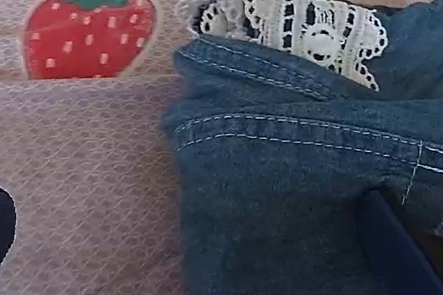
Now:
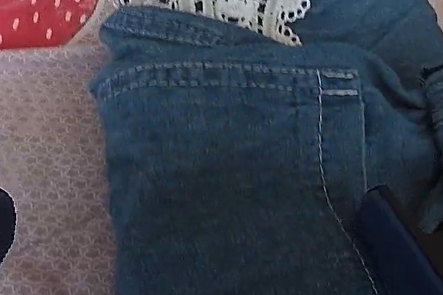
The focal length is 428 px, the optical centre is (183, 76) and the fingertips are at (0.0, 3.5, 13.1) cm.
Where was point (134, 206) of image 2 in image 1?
[215, 271]
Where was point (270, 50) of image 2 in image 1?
[373, 109]
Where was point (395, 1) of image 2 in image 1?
out of view
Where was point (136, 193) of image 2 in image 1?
[217, 257]
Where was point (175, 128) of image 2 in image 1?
[261, 186]
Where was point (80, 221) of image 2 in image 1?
[142, 268]
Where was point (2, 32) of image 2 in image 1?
[53, 55]
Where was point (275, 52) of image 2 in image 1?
[379, 112]
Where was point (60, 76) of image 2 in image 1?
[118, 107]
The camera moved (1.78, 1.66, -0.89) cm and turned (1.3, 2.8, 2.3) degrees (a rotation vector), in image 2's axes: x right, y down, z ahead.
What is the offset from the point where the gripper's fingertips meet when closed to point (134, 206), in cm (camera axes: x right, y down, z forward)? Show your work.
Match in image 1: (215, 271)
Lens distortion: too large to triangulate
Estimated depth: about 11.2 cm
Right of the camera = (x - centre x) * depth / focal length = (134 - 183) * 11.2 / 428 = -1.3 cm
Down from the camera = (y - centre y) * depth / focal length = (206 - 76) * 11.2 / 428 = 3.4 cm
Offset = (right, down, depth) - fingertips = (-1.3, 3.4, 11.2) - (0.0, 3.5, 13.1) = (-1.3, -0.1, -1.9) cm
Between the fingers? yes
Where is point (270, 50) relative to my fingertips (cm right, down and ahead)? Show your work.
Match in image 1: (373, 109)
Lens distortion: too large to triangulate
Estimated depth: about 13.3 cm
Right of the camera = (x - centre x) * depth / focal length = (270 - 183) * 13.3 / 428 = 2.7 cm
Down from the camera = (y - centre y) * depth / focal length = (50 - 76) * 13.3 / 428 = -0.8 cm
Offset = (right, down, depth) - fingertips = (2.7, -0.8, 13.3) - (0.0, 3.5, 13.1) = (2.7, -4.3, 0.2) cm
Between the fingers? no
